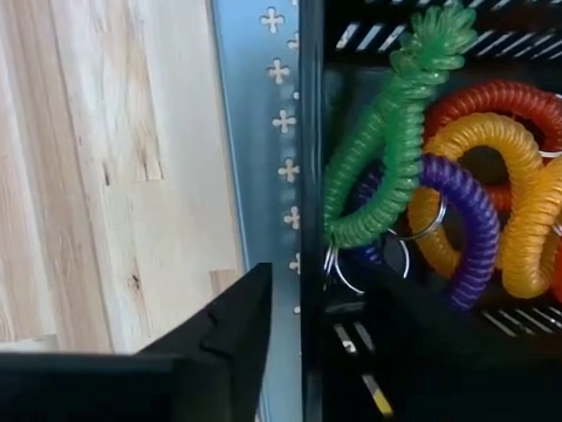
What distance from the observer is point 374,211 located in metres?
0.106

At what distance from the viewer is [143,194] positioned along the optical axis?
269mm

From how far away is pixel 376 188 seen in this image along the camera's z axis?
112 mm

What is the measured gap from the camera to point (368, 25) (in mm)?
108

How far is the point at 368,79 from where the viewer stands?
12.5cm

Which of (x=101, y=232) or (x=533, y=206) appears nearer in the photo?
(x=533, y=206)

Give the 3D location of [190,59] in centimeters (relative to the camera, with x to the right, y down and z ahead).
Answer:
(-6.3, -10.6, 26.6)

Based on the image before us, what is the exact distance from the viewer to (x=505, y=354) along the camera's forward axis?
57 millimetres

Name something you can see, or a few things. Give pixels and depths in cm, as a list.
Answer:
- perforated stand [264, 140]: 12.7 cm

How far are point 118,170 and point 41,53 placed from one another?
0.089 metres

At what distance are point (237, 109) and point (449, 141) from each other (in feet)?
0.223

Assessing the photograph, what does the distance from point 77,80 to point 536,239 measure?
27.3 cm

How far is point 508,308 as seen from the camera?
0.137 meters

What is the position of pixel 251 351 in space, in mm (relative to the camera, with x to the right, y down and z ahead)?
(-6, 27, 72)

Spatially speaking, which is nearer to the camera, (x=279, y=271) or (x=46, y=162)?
(x=279, y=271)

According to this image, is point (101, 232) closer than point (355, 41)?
No

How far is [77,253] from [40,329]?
59mm

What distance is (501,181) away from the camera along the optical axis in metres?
0.132
